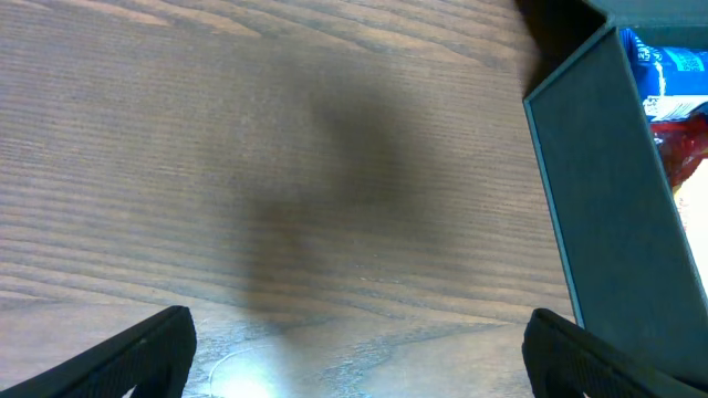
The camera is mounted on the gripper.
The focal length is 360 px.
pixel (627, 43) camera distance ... 197 millimetres
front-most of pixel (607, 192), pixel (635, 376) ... pixel (635, 376)
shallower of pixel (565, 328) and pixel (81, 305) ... pixel (565, 328)
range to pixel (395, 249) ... 223 millimetres
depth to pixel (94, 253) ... 201 millimetres
